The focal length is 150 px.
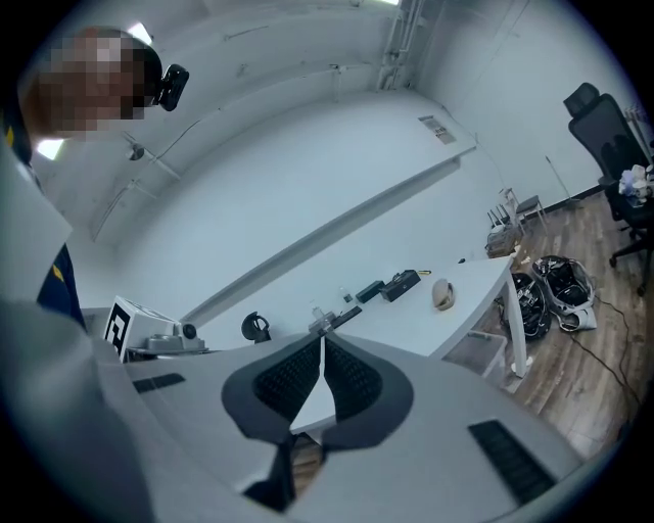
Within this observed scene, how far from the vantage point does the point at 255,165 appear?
53.39 inches

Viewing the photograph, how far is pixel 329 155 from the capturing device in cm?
138.5

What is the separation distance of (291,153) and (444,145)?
76.91 inches

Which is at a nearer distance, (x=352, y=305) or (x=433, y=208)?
(x=352, y=305)

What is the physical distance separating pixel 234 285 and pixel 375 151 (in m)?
1.94

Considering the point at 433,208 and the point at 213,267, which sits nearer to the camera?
the point at 213,267

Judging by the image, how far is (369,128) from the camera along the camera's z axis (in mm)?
1463

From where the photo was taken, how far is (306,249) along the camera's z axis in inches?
54.78

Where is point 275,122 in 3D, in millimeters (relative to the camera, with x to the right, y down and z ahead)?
(-632, -1619, 1454)

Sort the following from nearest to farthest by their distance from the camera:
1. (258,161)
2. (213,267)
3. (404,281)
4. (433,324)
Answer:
1. (433,324)
2. (404,281)
3. (213,267)
4. (258,161)

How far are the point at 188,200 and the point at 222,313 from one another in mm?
1267

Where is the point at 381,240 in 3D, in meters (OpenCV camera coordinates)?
(0.514, -0.151, 1.424)

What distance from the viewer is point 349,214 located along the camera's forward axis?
4.584 feet

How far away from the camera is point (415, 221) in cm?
146.6

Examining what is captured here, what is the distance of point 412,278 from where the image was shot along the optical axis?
0.88m

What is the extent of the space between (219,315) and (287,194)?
1329mm

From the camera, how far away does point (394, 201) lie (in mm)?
1493
